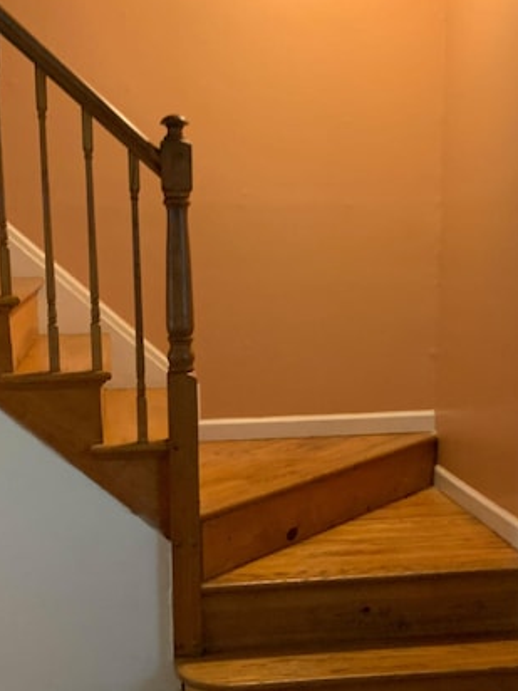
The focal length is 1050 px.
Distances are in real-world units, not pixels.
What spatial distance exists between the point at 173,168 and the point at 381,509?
1.55m

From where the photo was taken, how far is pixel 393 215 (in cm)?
402

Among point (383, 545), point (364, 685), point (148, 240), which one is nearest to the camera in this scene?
point (364, 685)

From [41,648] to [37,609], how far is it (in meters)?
0.12

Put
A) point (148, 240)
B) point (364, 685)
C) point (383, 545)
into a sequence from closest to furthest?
1. point (364, 685)
2. point (383, 545)
3. point (148, 240)

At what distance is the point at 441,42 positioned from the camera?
3.97m

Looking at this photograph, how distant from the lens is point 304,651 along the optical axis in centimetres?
292

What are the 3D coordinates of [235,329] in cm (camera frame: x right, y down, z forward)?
(-9, -6, 395)

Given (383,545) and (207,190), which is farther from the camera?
(207,190)

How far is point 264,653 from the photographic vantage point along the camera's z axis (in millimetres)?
2914

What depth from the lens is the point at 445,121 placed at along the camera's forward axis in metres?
3.98

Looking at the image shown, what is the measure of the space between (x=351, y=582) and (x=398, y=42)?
2.04 metres

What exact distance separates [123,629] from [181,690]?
249mm

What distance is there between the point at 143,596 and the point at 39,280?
4.35 ft

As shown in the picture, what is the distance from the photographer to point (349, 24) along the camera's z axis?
3928 millimetres

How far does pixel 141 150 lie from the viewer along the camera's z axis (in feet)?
9.24

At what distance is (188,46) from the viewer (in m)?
3.85

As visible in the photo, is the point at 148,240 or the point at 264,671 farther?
the point at 148,240

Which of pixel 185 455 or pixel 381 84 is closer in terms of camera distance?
pixel 185 455

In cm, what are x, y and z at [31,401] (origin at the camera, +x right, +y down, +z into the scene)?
(-61, 15, 281)

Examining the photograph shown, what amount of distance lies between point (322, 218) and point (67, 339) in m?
1.05

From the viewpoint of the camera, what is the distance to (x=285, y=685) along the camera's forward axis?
273 cm

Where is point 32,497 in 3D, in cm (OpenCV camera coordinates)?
(-62, 42, 285)
